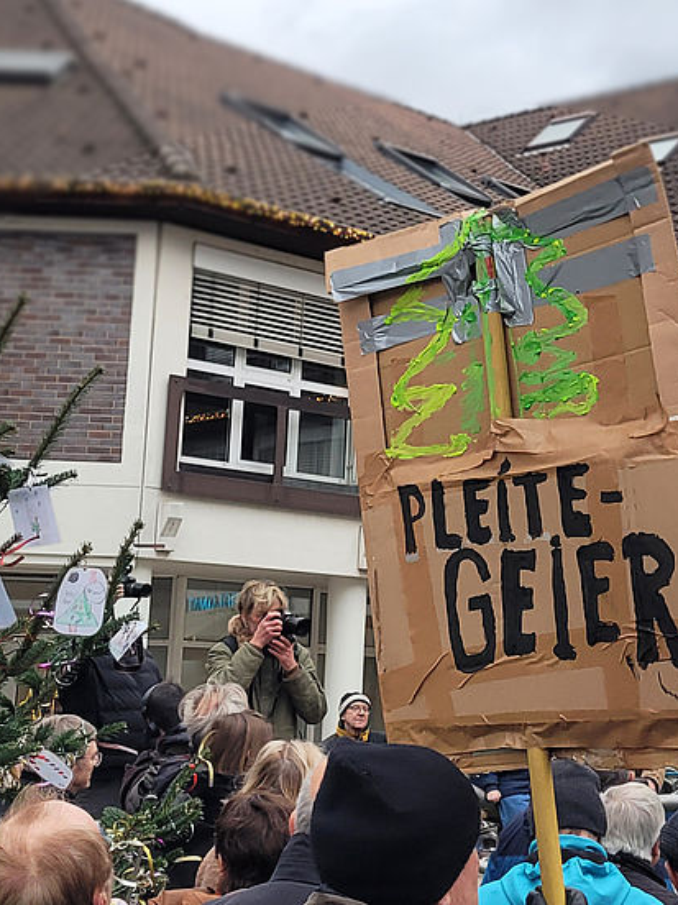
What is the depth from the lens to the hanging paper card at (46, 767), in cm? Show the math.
Edges: (27, 757), (69, 786)
Physical size parallel to the image plane ≈ 11.6 cm
Size in pixels = sqrt((69 - 27)^2 + (786 - 757)^2) = 51 px
Focal length ≈ 1520 px
Depth = focal length * physical size / size in pixels = 1520 * 11.6 / 51 = 345.7 cm
